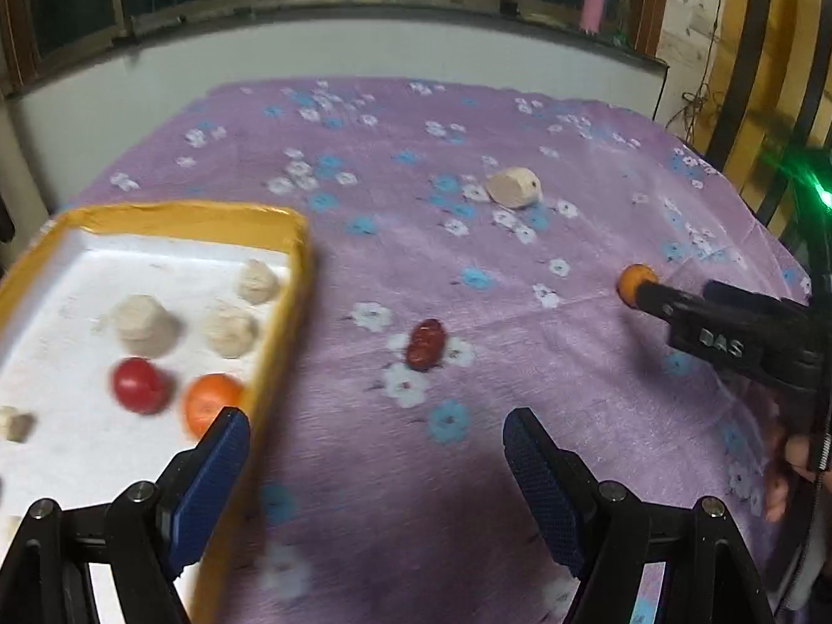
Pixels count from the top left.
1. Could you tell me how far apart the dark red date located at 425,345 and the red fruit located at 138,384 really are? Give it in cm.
14.4 cm
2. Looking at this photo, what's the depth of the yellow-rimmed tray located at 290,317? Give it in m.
0.186 m
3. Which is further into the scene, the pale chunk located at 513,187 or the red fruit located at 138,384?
The pale chunk
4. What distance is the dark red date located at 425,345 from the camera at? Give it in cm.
19.3 cm
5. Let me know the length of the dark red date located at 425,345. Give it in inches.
1.1 in
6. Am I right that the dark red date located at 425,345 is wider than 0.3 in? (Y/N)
Y
